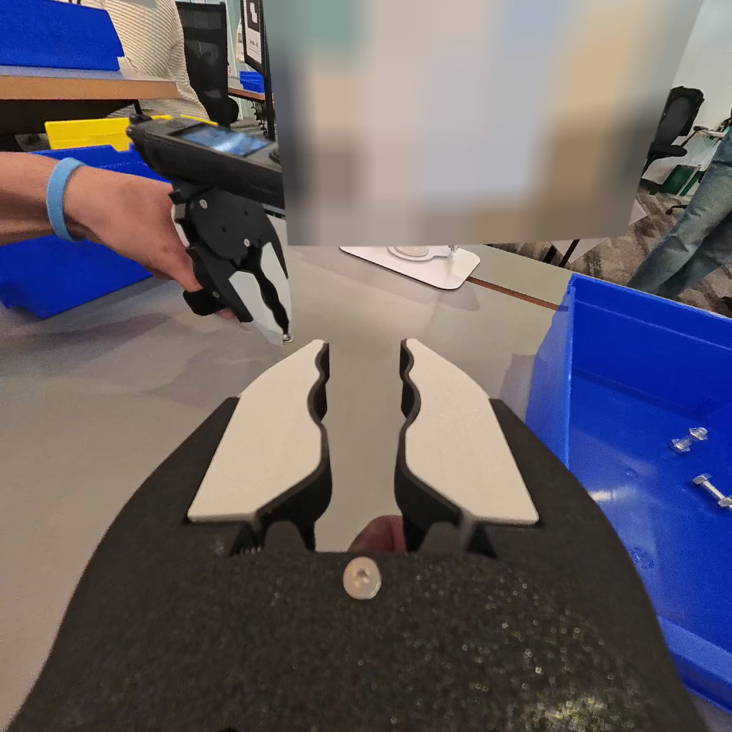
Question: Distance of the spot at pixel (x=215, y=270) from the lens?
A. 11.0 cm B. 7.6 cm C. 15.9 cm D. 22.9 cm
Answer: D

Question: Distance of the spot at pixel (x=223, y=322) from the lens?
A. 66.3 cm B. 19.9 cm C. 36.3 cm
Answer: C

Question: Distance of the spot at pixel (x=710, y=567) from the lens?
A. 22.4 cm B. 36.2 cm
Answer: A

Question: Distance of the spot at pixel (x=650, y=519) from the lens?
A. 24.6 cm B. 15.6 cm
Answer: A

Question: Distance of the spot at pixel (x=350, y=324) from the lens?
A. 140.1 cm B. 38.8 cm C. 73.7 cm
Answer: B

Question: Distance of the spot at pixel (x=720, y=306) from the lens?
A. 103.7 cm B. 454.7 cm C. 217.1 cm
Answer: C

